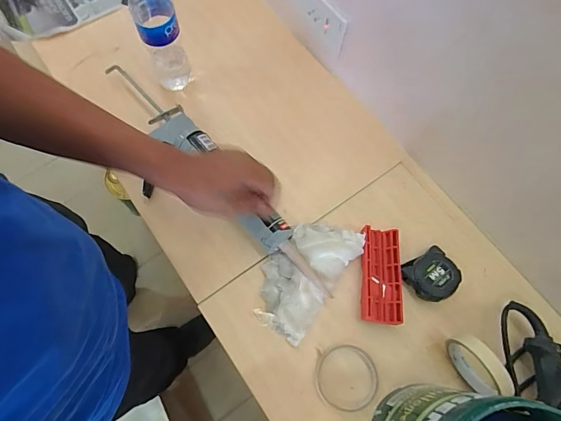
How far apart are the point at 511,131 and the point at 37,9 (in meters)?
0.84

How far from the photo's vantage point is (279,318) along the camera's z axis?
531 mm

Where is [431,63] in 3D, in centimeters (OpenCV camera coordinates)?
(19.1, -18.7, 49.1)

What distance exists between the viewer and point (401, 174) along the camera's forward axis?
625 millimetres

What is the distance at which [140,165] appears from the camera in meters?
0.41

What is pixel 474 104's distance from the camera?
0.51 metres

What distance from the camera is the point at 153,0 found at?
1.797 feet

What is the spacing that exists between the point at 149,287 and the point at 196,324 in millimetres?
243

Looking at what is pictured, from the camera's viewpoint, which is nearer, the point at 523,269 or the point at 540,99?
the point at 540,99

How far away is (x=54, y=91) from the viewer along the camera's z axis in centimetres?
37.7

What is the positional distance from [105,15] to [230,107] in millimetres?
309

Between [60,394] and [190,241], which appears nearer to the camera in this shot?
[60,394]

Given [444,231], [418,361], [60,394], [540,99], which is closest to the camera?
[60,394]

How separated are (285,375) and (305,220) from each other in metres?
0.23

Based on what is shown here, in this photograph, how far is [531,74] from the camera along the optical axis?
453 mm

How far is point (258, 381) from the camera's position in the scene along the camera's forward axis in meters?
0.52

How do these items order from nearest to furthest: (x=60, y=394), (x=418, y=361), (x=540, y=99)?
(x=60, y=394) < (x=540, y=99) < (x=418, y=361)

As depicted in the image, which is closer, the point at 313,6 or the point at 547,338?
the point at 547,338

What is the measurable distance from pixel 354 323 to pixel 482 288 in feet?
0.66

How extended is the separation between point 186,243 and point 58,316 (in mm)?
286

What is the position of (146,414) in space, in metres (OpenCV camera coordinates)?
(-0.356, 0.543, 0.979)

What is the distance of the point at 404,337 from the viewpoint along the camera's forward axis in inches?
21.60

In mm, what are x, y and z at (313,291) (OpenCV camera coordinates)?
(46, 115, 539)
